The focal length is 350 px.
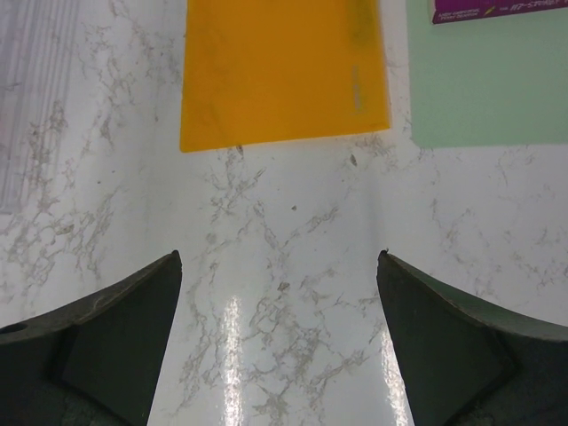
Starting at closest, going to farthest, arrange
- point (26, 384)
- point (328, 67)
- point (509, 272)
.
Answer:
point (26, 384) < point (509, 272) < point (328, 67)

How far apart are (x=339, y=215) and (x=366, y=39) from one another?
20.1 centimetres

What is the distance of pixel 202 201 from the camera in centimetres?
39.4

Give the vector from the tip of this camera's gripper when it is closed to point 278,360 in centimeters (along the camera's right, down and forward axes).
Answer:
(-0.2, 12.4, 19.1)

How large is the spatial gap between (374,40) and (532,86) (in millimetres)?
167

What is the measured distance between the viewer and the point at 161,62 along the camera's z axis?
17.64 inches

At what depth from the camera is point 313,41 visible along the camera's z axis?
0.401m

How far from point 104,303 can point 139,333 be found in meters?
0.019

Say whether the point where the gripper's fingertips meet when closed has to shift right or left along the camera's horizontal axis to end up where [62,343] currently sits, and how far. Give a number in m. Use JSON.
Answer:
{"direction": "left", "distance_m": 0.043}

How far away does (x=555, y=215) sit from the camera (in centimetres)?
31.8

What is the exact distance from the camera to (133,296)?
0.336ft

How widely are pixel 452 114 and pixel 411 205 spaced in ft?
0.349

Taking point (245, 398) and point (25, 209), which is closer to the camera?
point (245, 398)

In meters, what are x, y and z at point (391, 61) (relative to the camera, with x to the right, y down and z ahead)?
(0.121, -0.168, 0.382)

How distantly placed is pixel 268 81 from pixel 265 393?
1.108ft

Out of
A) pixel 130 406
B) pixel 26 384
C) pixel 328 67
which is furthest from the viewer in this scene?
pixel 328 67

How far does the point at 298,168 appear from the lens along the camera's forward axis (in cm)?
37.9

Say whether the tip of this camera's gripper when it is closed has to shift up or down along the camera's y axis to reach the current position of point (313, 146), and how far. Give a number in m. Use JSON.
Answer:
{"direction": "up", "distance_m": 0.094}

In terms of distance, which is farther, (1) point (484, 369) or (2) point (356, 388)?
(2) point (356, 388)

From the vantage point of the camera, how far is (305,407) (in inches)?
12.84

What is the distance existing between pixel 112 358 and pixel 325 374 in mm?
279

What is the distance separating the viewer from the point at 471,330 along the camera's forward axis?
0.076m

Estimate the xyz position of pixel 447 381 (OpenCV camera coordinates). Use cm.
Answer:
(4.2, 4.2, 8.7)

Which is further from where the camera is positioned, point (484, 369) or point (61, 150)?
point (61, 150)

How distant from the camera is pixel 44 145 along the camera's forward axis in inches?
18.08

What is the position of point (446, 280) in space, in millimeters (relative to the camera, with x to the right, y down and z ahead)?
(155, 62, 325)

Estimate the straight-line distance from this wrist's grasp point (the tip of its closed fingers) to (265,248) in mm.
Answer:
219
